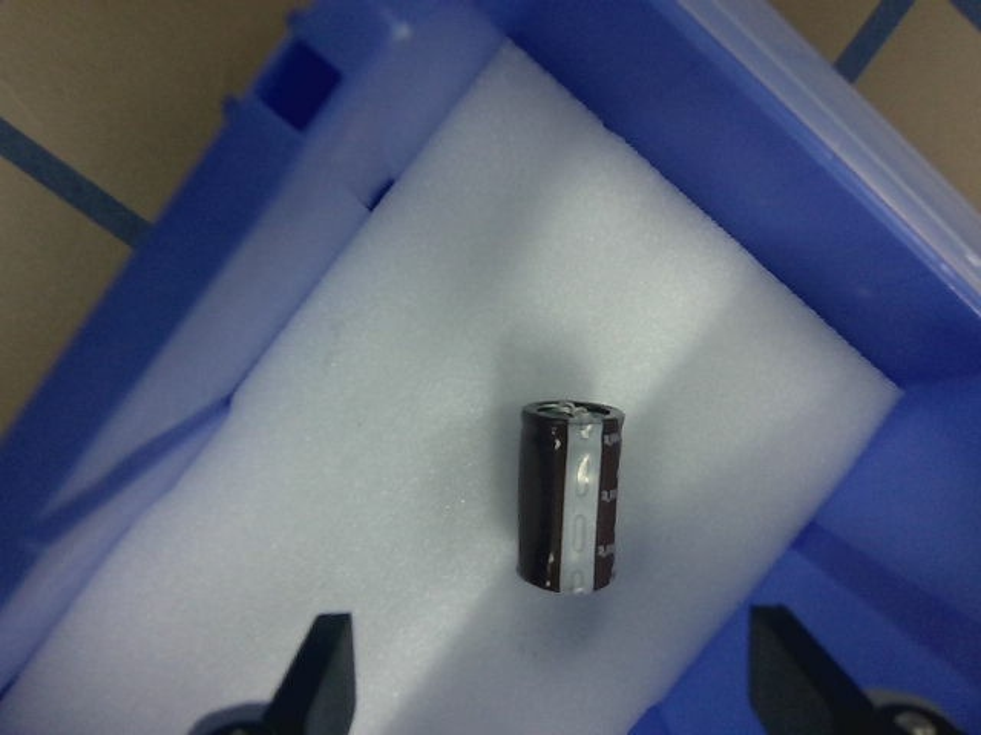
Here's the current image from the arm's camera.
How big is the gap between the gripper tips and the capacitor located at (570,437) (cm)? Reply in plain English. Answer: Straight-line range from the fingertips to the capacitor located at (570,437): 6.5 centimeters.
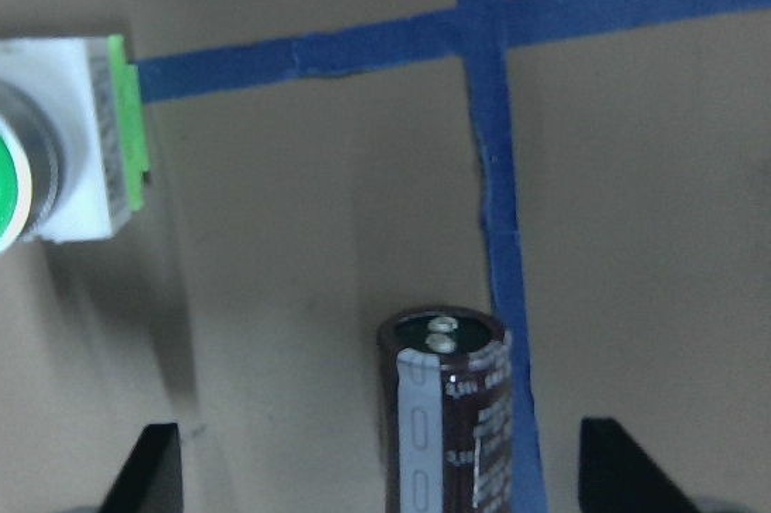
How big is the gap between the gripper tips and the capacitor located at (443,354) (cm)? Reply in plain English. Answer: Straight-line range from the fingertips to the capacitor located at (443,354): 3.6 centimeters.
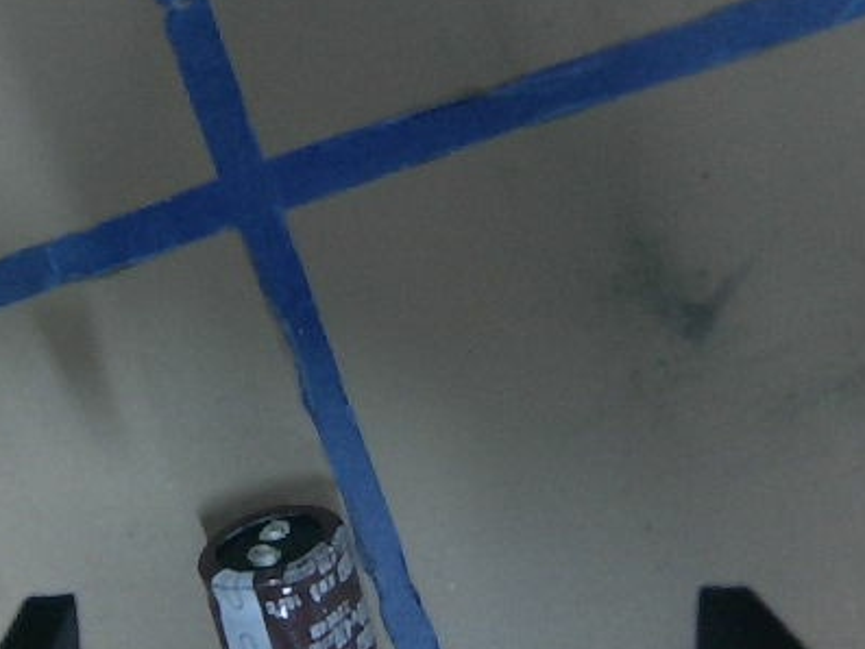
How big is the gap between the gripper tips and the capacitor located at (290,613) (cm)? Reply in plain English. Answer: Straight-line range from the fingertips to the capacitor located at (290,613): 3.2 centimeters.
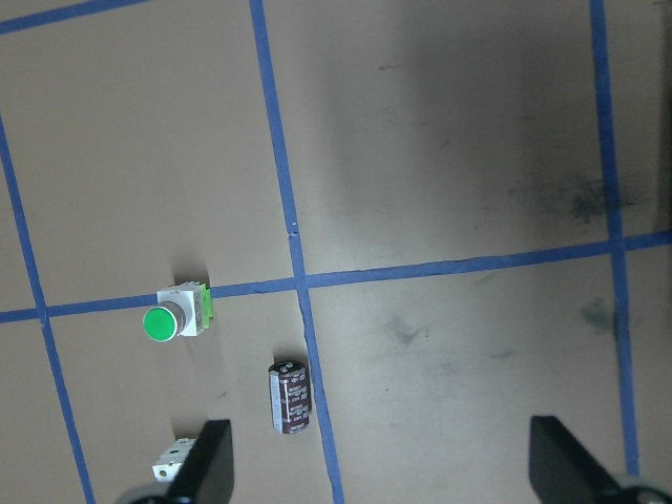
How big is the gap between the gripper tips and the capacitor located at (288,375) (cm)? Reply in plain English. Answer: Straight-line range from the fingertips to the capacitor located at (288,375): 23.1 centimeters.
